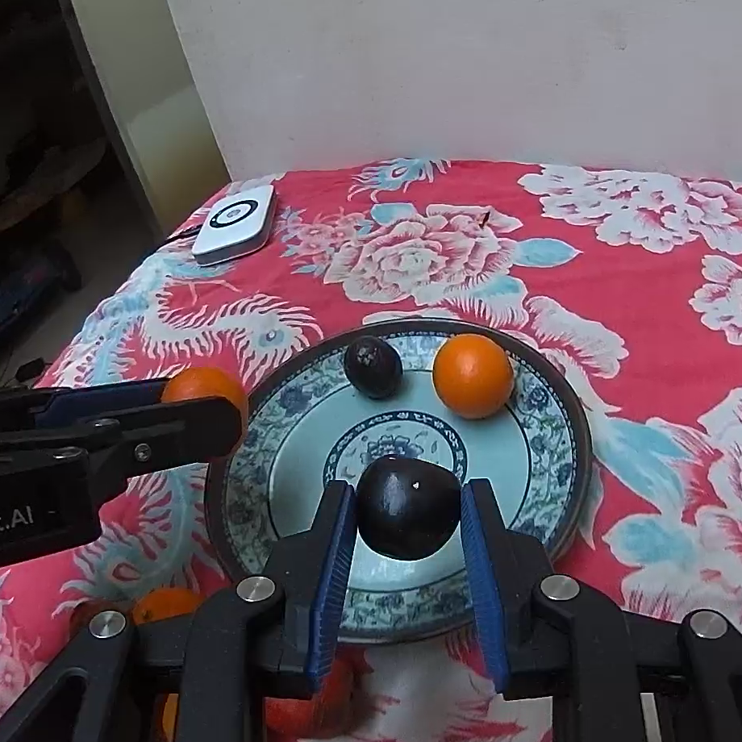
In the robot's view, is the small dark fruit at [372, 368] wider than 2 inches?
[A] No
[B] Yes
[A]
Is the small orange at [472, 377] too wide relative to a 1.7 inches gripper opening?
[A] Yes
[B] No
[B]
the move from the small dark fruit at [372, 368] to the blue patterned plate at [548, 406] in camera left/right, up/down, forward/back?
[A] left: 3 inches, then down: 1 inch, then back: 1 inch
[B] right: 3 inches, then down: 1 inch, then back: 1 inch
[B]
